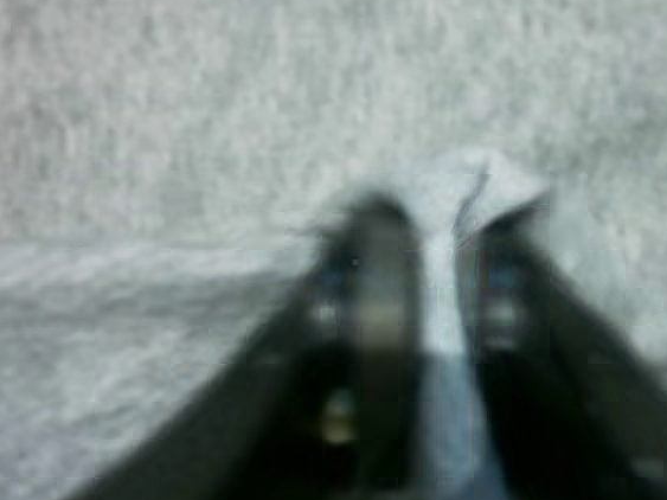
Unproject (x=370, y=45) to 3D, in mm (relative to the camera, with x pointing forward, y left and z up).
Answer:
(145, -9, 44)

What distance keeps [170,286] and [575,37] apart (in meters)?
0.100

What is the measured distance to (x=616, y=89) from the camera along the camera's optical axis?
0.436 ft

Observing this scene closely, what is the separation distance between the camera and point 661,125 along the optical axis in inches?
5.17

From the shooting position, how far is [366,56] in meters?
0.145

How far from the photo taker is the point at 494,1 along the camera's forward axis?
0.463 feet

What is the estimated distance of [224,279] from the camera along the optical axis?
0.141m

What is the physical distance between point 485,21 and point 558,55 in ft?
0.057

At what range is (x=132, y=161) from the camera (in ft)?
0.499

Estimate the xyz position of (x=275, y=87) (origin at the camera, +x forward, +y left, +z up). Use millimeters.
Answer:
(148, 11, 35)

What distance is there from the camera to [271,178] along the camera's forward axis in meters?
0.146

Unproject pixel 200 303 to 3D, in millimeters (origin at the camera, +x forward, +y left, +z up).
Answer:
(142, 26, -11)

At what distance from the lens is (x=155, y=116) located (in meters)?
0.152

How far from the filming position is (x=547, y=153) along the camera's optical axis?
0.134 m
